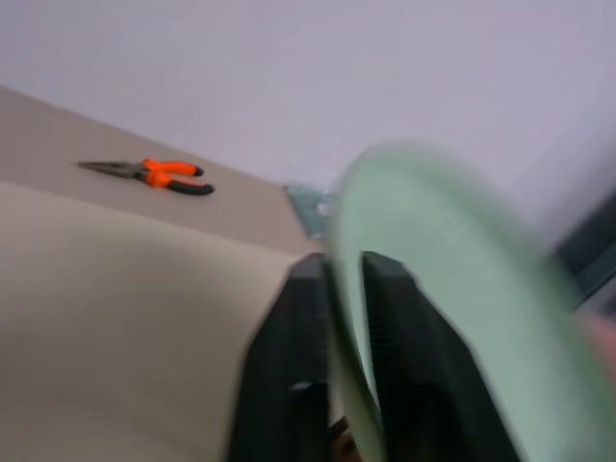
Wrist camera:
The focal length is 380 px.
**Question:** please estimate depth for the surface at <567, 374>
[metres]
**Answer:** approx. 0.192 metres

**Question:** Determine whether the surface at <184, 152> is located at a distance greater than 1.2 metres from the camera. Write 1 for yes and 0 for no.
**Answer:** 0

**Question:** Looking at this photo, what's the depth of the surface at <464, 369>? [metres]
**Answer:** approx. 0.064 metres

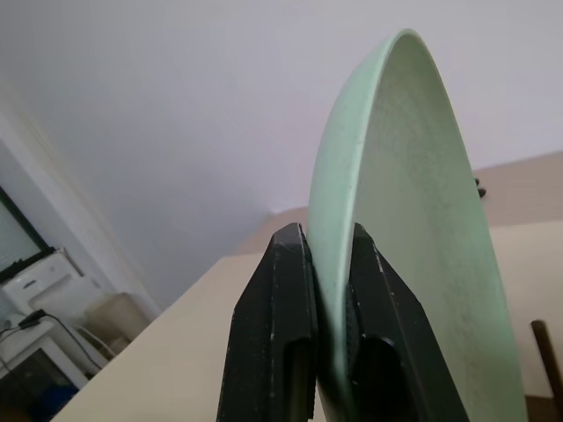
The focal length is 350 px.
**Question:** please estimate depth for the surface at <440, 153>
[metres]
**Answer:** approx. 0.189 metres

**Question:** Determine whether the surface at <461, 178> is located at a distance greater than 0.1 metres from the camera. Write 1 for yes and 0 for no.
**Answer:** 1

**Question:** Looking at this photo, what's the depth of the surface at <435, 76>? [metres]
**Answer:** approx. 0.159 metres

